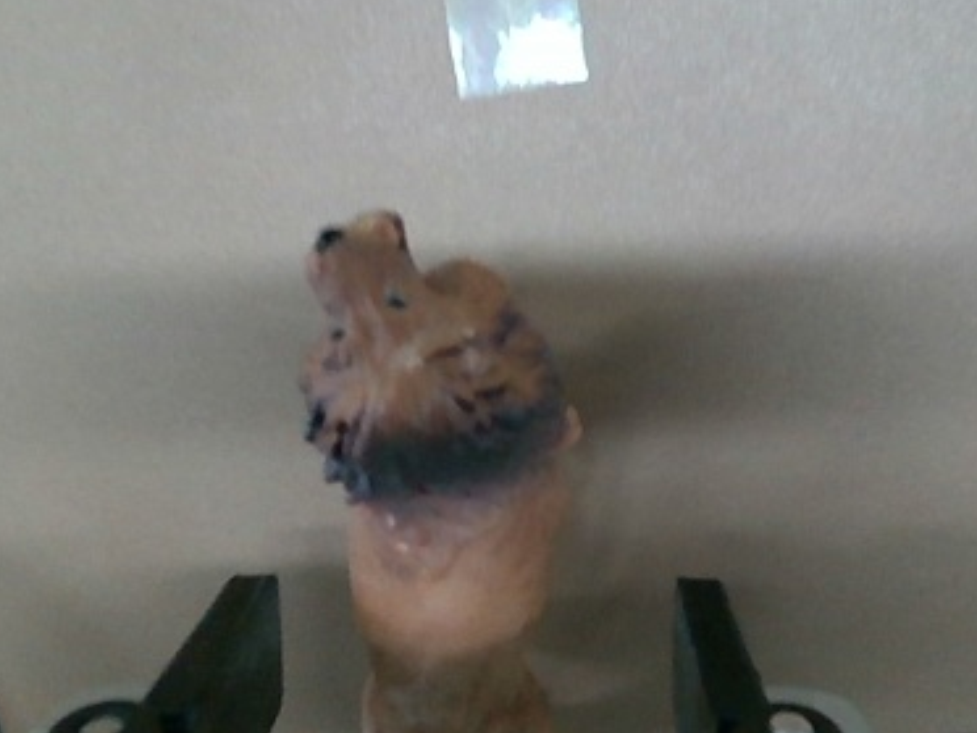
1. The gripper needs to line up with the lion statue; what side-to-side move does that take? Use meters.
0.002 metres to the left
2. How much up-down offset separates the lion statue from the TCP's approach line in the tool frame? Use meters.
0.033 metres up
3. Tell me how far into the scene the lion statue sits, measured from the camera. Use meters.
0.126 metres
